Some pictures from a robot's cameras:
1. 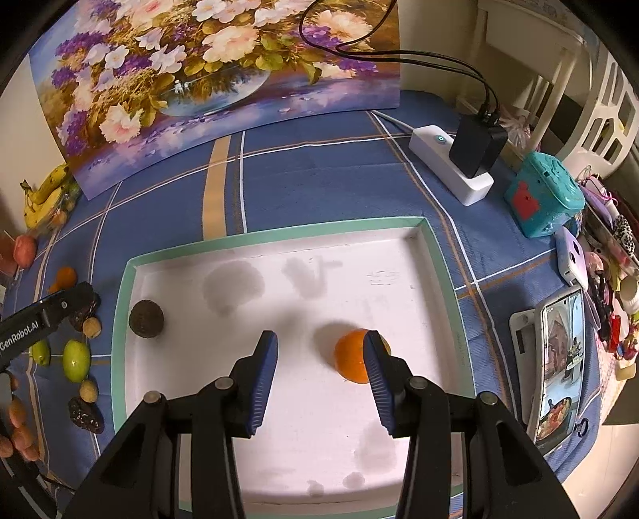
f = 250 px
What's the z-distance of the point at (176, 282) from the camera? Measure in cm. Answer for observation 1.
I'd say 21.0 cm.
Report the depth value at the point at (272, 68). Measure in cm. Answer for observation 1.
The camera is 24.1 cm from the point at (272, 68).
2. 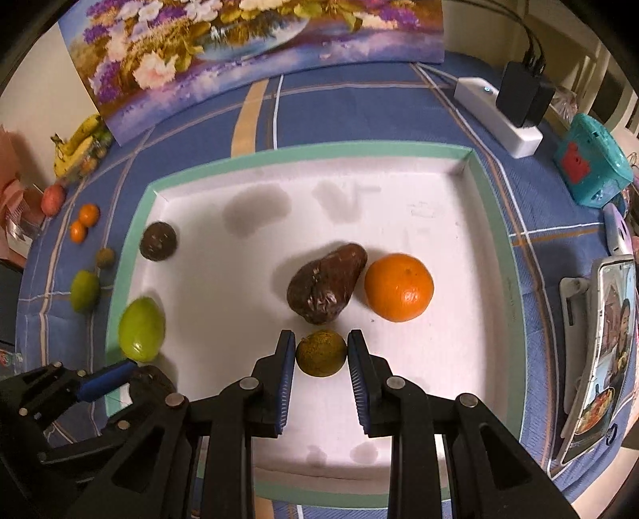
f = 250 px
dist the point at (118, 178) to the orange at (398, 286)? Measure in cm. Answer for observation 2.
About 39.9 cm.
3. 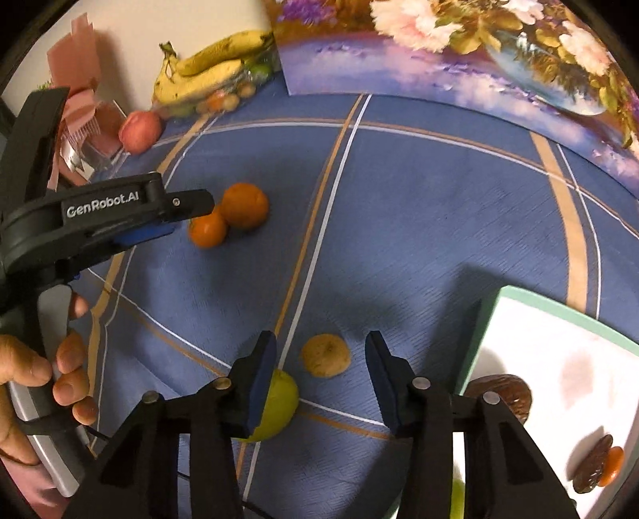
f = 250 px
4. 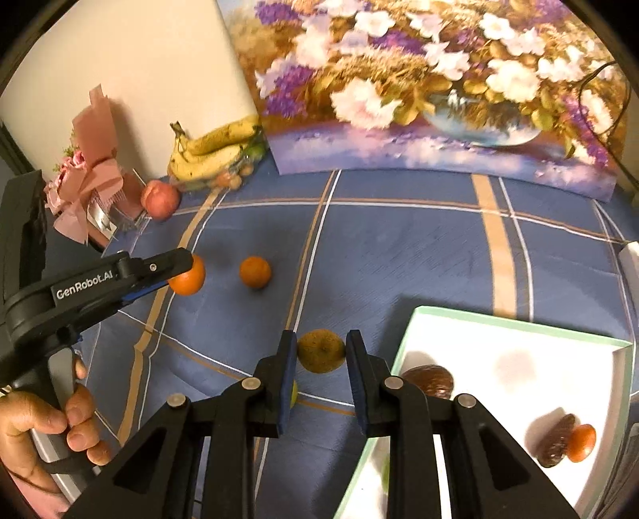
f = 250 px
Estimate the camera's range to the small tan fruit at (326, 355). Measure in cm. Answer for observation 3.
That's 12.2 cm.
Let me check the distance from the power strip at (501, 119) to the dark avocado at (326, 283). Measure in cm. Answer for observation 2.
Straight line: 24.5 cm.
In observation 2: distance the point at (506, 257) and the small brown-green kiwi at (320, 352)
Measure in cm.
roughly 12.5 cm
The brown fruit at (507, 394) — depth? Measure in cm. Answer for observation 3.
Its depth is about 8.4 cm.
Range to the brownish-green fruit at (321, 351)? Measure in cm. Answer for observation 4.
Estimated at 11.5 cm.
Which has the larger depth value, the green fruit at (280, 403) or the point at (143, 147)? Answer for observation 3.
The more distant is the point at (143, 147).
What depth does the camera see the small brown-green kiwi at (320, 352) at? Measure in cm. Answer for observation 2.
Depth: 11.4 cm.
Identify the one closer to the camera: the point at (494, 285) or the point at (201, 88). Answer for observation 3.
The point at (494, 285), by the look of it.
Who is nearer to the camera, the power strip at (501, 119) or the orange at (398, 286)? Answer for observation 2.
The orange is closest.
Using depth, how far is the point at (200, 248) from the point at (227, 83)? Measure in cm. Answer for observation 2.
Close to 27.9 cm.
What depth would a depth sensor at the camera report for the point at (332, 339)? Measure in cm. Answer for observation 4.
11.8 cm.
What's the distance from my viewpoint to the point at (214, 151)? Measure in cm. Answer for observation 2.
It's roughly 21.6 cm from the lens.
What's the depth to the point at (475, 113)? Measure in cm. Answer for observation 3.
That's 17.8 cm.
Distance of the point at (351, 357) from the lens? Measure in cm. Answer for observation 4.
The depth is 10.0 cm.
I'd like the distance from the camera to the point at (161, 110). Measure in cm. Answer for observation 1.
Depth: 23.9 cm.
